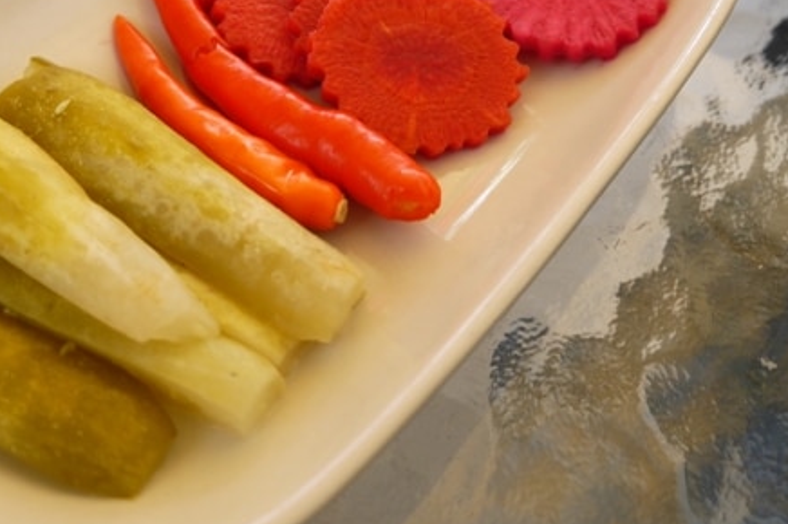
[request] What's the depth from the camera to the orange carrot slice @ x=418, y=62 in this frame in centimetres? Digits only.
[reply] 31.3
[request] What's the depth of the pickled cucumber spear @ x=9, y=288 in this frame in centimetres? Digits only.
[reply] 26.6
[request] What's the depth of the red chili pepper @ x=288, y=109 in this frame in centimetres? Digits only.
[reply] 30.4
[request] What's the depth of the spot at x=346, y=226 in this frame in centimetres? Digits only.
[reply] 29.8
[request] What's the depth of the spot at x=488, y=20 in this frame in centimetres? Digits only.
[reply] 31.6
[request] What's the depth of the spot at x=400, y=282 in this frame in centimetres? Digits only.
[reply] 28.7
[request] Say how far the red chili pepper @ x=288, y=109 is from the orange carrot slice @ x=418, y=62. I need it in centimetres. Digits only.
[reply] 3.0
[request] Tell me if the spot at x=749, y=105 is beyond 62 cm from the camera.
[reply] no
